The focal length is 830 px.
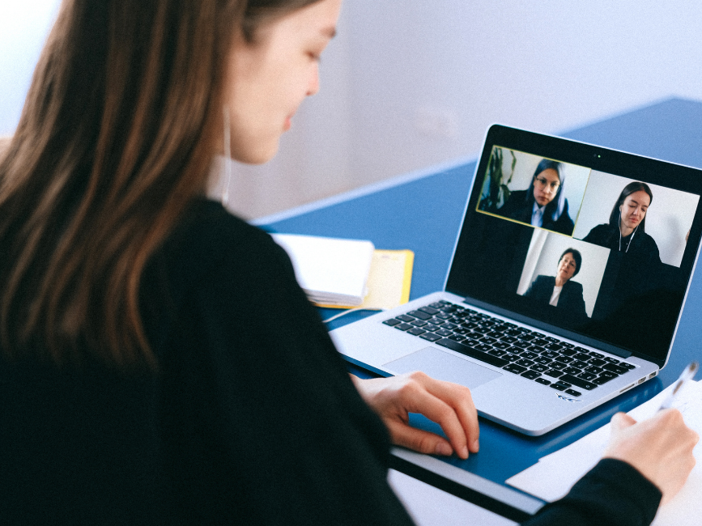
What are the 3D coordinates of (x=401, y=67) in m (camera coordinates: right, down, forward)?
(0.22, -0.85, 3.60)

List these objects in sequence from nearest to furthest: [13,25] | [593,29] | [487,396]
[487,396]
[13,25]
[593,29]

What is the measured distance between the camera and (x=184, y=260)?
576mm

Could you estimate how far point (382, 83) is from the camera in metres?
3.68

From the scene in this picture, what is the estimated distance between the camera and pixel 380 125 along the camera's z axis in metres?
3.76

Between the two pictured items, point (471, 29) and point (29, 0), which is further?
point (471, 29)

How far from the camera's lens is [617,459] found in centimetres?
75

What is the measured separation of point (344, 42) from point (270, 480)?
331 cm

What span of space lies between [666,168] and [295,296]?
0.58m

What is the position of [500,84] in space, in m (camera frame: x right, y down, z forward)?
(0.60, -0.72, 3.34)

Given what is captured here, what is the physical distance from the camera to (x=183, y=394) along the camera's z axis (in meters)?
0.59

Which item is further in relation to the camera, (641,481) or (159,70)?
(641,481)

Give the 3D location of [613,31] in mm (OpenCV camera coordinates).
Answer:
(951, -841, 2989)

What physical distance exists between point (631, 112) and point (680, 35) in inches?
37.0

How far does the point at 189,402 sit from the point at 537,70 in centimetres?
289

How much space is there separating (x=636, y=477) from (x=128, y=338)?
46 cm

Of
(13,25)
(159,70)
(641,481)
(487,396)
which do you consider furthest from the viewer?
(13,25)

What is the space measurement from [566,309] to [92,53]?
2.17ft

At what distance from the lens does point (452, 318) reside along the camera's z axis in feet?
3.57

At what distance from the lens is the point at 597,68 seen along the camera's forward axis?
3077mm

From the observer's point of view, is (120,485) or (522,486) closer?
(120,485)

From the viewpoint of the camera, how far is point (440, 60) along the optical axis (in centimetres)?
346

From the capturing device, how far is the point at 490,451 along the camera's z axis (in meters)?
0.83
